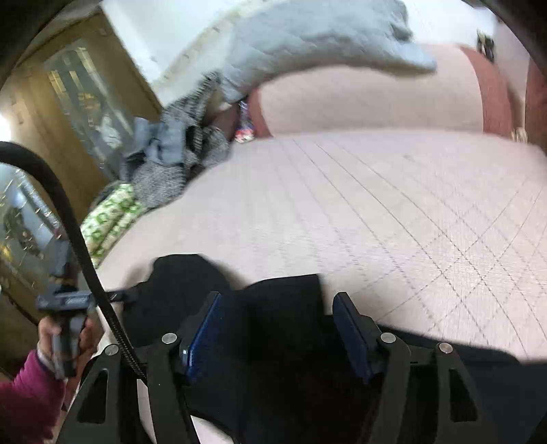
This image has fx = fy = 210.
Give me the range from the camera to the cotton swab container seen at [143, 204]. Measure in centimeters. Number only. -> Not found
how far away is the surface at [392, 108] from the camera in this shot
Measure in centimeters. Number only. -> 35.7
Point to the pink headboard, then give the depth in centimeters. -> [369, 102], 38.2 cm
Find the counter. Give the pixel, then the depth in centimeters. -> Not in the image
